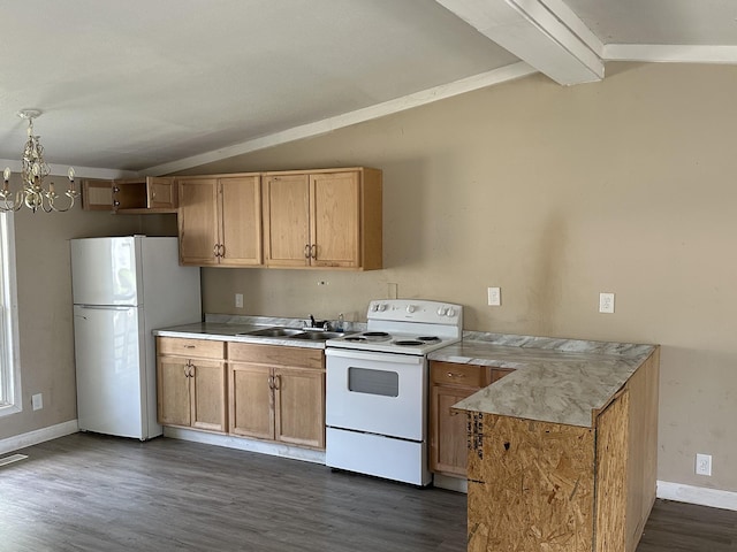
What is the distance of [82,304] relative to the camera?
17.9 ft

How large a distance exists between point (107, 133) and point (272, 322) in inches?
72.3

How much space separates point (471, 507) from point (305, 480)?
1991mm

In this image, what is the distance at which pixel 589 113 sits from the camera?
13.6ft

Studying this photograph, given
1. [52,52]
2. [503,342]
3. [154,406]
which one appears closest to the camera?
[52,52]

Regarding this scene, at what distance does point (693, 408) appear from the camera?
395 centimetres

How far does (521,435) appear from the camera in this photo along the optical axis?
259 centimetres

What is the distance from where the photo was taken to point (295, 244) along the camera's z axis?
495cm

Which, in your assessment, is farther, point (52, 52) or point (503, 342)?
point (503, 342)

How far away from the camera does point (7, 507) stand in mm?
4043

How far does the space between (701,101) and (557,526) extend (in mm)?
2543

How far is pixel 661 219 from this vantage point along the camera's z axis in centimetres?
398

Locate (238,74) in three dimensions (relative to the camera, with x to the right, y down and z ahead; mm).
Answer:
(-706, -1102, 3787)

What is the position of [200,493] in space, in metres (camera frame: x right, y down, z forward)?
(-1.02, 1.33, 4.22)

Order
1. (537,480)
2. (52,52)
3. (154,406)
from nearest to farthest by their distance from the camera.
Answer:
(537,480)
(52,52)
(154,406)

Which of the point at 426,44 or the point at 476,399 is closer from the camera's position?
the point at 476,399

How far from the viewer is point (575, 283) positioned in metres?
4.25

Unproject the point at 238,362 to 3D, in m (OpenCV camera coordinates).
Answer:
(-0.93, 0.62, 4.98)

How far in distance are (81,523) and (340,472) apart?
158 cm

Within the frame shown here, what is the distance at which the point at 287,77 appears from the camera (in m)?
3.95

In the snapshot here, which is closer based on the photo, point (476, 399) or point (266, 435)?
point (476, 399)

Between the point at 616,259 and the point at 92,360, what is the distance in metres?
3.94

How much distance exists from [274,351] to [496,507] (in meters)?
2.49
